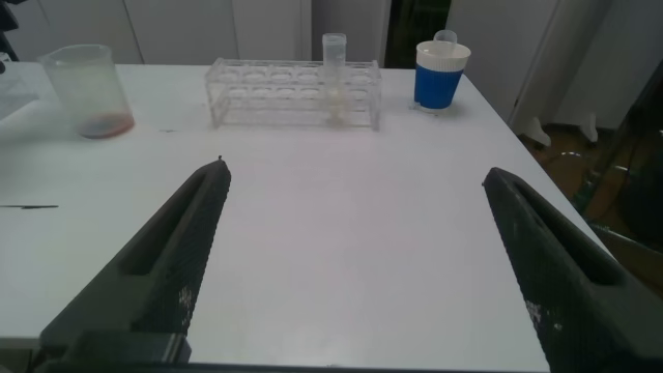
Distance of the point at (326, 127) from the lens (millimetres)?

Approx. 484 mm

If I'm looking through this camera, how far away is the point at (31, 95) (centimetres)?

Approx. 54.3 cm

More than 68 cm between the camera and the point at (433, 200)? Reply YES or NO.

NO

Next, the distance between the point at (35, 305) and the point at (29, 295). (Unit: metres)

Approx. 0.014 m

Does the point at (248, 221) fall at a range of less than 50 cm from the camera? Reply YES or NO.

YES

